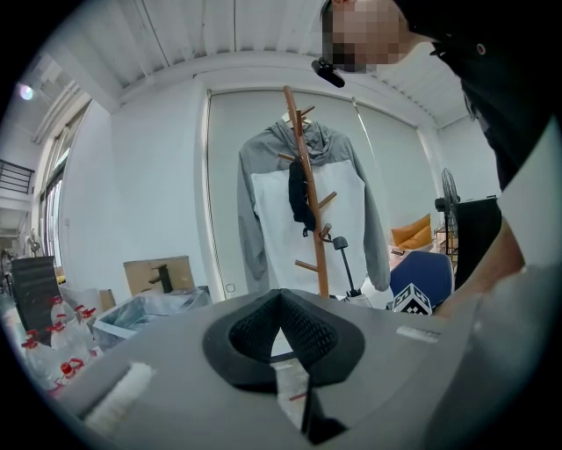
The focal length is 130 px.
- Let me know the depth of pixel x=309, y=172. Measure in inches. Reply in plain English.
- Pixel x=309, y=172 has a depth from the camera of 17.0 inches.
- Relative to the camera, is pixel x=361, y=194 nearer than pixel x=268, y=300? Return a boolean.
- false
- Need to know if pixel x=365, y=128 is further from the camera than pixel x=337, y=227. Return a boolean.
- true
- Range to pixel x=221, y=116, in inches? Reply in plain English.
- Pixel x=221, y=116 sits 38.6 inches from the camera.
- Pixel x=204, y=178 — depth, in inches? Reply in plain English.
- Relative to the camera, pixel x=204, y=178 sits at a depth of 35.3 inches.
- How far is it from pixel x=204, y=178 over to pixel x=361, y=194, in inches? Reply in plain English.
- The distance from pixel x=204, y=178 to pixel x=361, y=194 is 39.9 inches.
